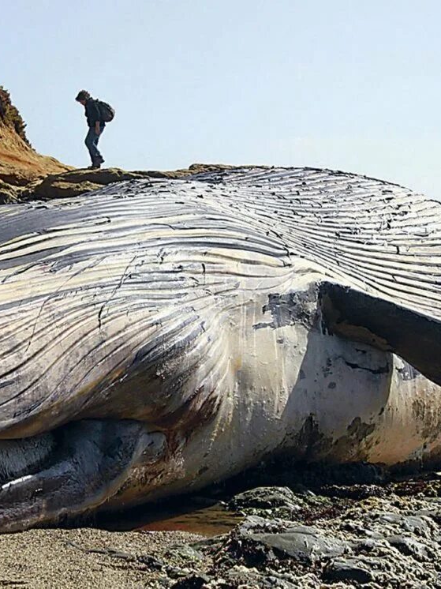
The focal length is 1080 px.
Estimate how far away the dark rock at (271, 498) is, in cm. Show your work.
Edge pixels: (228, 501), (303, 503)
Actual size ≈ 31.8 cm
Size in pixels = √((303 - 228)² + (503 - 501)²) = 75 px
Depth = focal length × actual size / size in pixels = 1080 × 31.8 / 75 = 457.9 cm
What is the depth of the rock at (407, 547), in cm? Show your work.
Edge pixels: (390, 536), (427, 557)
Actual size ≈ 15.0 cm
Size in pixels = √((427 - 390)² + (557 - 536)²) = 43 px
Depth = focal length × actual size / size in pixels = 1080 × 15.0 / 43 = 376.7 cm
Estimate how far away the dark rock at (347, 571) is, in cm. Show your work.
Edge pixels: (322, 573), (373, 576)
Actual size ≈ 16.2 cm
Size in pixels = √((373 - 322)² + (576 - 573)²) = 51 px
Depth = focal length × actual size / size in pixels = 1080 × 16.2 / 51 = 343.1 cm
